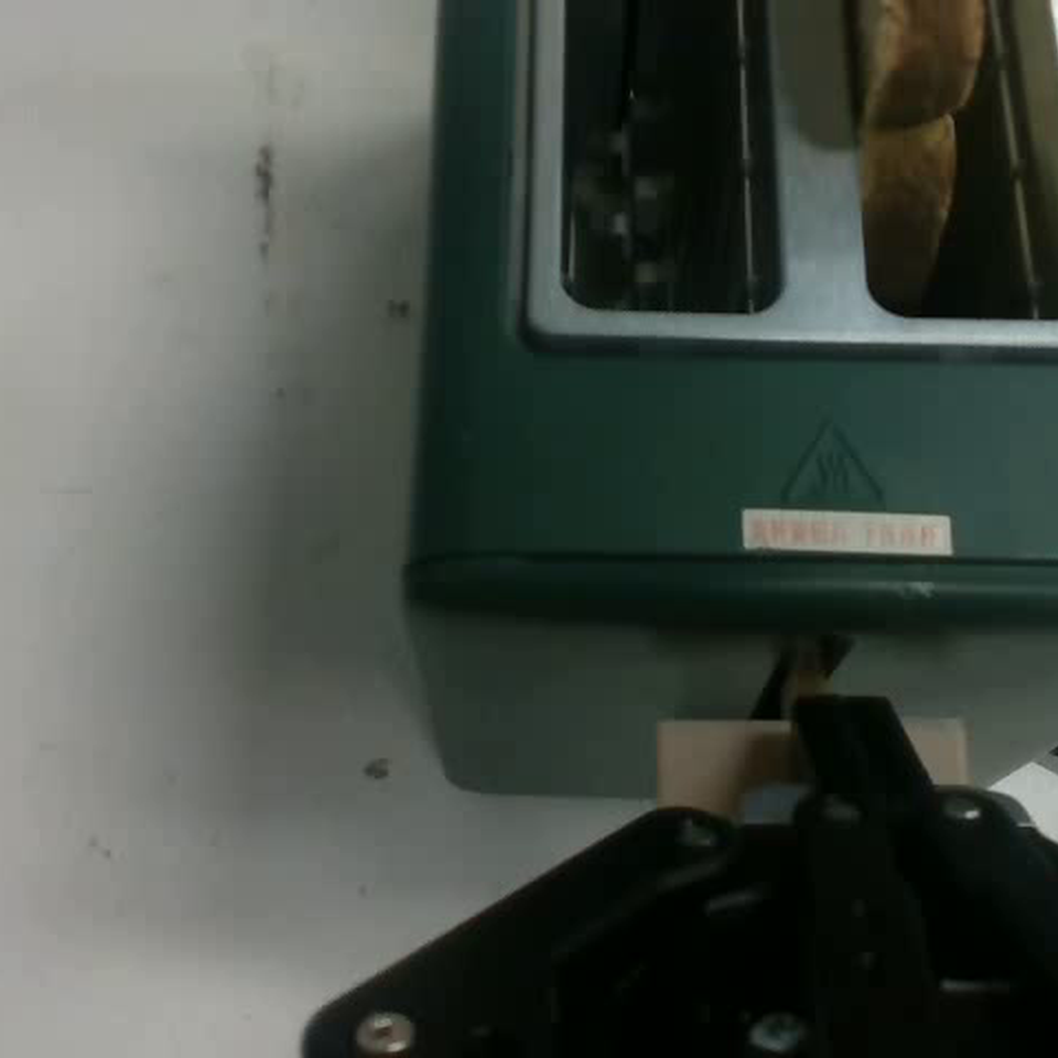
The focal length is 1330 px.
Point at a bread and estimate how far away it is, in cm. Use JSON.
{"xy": [922, 45], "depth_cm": 21.7}
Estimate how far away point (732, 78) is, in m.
0.248
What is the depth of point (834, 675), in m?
0.219
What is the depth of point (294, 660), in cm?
34.3
